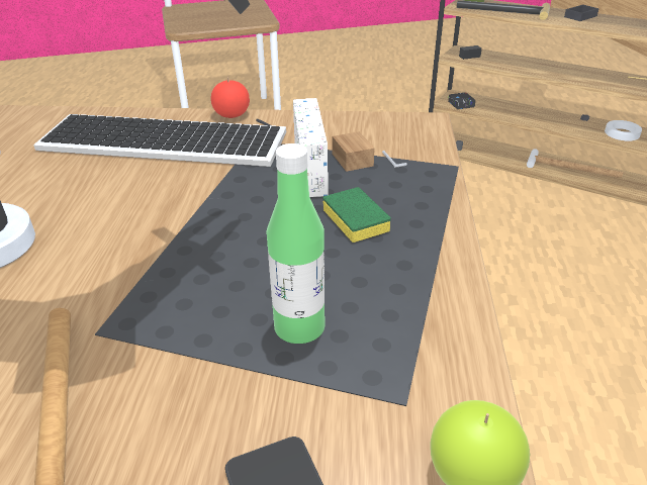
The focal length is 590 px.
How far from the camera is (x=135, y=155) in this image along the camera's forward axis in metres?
1.032

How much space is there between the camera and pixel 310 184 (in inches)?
35.94

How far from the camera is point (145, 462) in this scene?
55.9 cm

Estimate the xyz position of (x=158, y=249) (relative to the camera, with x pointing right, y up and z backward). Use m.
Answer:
(-0.231, -0.009, -0.826)

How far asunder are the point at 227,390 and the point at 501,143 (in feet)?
6.747

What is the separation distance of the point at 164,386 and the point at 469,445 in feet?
1.061

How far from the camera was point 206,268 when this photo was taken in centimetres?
78.9

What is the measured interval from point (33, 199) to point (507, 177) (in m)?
1.755

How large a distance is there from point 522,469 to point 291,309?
27.6 cm

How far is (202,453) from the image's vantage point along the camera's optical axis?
56.7 centimetres

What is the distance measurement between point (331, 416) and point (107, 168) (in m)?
0.636

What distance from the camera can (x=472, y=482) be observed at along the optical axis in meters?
0.488

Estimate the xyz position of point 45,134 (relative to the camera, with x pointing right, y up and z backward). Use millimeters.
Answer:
(-509, 198, -1081)

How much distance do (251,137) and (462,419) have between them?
69.0cm

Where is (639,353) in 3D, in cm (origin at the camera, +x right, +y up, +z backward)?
(81.0, -28.4, -153.5)

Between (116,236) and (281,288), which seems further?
(116,236)

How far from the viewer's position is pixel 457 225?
2.838 feet

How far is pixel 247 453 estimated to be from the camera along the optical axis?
55.8 centimetres

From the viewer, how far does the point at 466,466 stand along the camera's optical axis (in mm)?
488
